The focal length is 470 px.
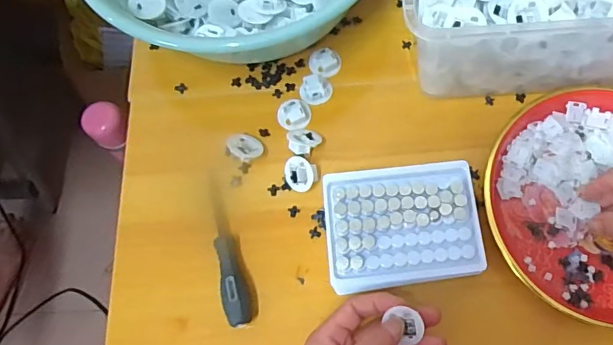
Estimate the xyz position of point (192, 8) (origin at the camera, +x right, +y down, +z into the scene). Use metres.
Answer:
(-0.106, -0.158, 0.480)

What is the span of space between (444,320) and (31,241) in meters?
0.778

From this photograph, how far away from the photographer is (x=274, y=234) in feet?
1.441

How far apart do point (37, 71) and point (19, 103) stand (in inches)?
2.46

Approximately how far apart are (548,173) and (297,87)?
25.8 centimetres

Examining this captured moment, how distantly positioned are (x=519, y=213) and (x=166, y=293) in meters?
0.318

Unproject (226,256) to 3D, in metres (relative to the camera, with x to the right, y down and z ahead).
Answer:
(-0.065, 0.072, 0.424)

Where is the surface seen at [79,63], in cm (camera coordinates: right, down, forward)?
(-38.8, -19.2, 90.6)

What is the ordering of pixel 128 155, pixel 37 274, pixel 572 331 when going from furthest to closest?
pixel 37 274, pixel 128 155, pixel 572 331

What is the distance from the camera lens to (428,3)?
0.377 meters

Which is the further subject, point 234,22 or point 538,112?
point 234,22

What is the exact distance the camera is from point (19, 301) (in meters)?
0.878

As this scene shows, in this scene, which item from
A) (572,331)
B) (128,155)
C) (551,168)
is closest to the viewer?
(572,331)

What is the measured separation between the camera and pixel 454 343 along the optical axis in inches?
15.35

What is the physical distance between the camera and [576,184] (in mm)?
408

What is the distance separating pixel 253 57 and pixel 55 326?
650mm

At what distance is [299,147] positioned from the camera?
44.9cm

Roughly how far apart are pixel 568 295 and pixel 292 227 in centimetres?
25.1

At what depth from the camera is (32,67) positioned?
0.894 metres

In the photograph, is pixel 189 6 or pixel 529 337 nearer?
pixel 529 337

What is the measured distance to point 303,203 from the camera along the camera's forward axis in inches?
17.70

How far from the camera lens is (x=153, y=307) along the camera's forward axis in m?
0.422

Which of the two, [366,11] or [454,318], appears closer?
[454,318]
